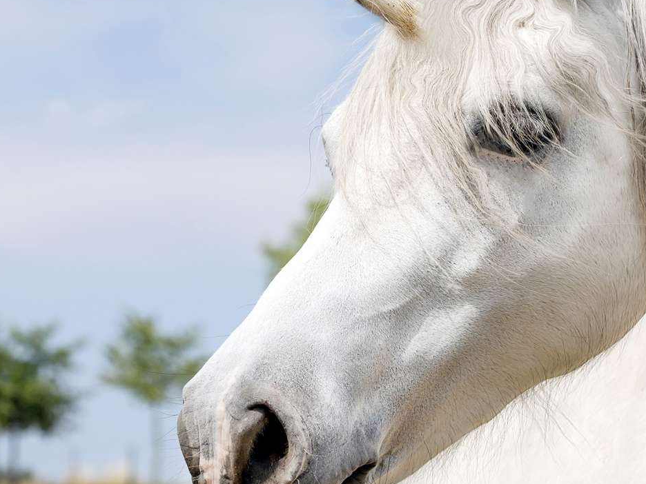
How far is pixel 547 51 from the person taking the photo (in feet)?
5.68

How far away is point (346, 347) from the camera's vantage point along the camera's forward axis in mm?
1622

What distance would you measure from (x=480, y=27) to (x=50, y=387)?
40021 mm

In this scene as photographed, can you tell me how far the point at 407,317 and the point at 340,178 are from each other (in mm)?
259

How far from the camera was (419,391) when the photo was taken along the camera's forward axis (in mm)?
1705

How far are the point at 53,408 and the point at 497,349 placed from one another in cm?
4004

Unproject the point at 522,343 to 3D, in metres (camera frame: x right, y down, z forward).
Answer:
(0.32, 0.16, 1.75)

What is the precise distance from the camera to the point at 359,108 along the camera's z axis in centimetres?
182

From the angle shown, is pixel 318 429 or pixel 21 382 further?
pixel 21 382

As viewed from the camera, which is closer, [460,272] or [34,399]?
[460,272]

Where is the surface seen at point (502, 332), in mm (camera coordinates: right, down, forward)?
(288, 146, 1735)

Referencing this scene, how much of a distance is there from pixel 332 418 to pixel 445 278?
10.9 inches

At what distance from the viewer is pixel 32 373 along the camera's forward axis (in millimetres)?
40654

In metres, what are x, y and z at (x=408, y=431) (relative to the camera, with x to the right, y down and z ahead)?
(0.14, 0.30, 1.73)

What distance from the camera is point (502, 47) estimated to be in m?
1.75

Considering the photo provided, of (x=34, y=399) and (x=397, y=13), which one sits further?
(x=34, y=399)

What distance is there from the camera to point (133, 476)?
40382mm

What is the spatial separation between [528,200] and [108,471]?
133 ft

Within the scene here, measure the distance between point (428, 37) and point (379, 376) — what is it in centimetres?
57

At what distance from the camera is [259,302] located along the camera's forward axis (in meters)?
1.69

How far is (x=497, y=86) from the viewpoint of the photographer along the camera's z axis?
170cm
